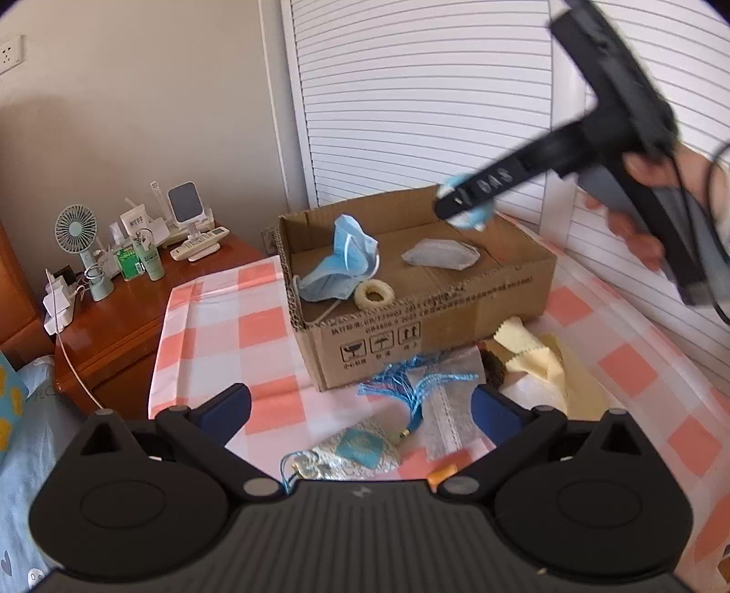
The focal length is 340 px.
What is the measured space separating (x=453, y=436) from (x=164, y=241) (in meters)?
0.749

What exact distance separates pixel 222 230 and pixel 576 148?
0.685 meters

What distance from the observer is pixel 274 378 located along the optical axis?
1.012 ft

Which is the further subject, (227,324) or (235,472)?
(227,324)

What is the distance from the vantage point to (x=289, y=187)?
1003 millimetres

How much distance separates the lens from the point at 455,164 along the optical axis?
1.957 feet

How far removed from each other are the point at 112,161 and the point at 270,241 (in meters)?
0.570

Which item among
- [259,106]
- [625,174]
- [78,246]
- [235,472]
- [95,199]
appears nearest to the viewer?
[235,472]

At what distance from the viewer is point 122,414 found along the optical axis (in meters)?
0.495

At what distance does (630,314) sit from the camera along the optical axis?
0.311 metres

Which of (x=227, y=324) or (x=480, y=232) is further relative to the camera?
(x=480, y=232)

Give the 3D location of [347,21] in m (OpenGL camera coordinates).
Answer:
(-0.032, 0.636, -0.570)

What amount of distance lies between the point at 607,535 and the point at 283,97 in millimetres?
1059

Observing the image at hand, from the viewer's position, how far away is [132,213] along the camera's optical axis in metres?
0.513

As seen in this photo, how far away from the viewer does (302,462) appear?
0.218 meters

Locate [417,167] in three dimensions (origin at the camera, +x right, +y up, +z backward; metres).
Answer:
(0.117, 0.288, -0.670)

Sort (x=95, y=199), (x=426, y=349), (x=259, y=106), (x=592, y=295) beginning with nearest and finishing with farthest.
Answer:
(x=426, y=349) < (x=592, y=295) < (x=95, y=199) < (x=259, y=106)

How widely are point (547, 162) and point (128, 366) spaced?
2.028 ft

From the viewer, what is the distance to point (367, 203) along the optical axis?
1.505ft

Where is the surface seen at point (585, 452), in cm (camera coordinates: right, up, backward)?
(5.2, -3.4, -6.1)

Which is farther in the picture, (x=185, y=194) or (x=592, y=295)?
(x=185, y=194)

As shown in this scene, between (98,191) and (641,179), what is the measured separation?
96.5 centimetres

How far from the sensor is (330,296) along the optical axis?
0.349 metres
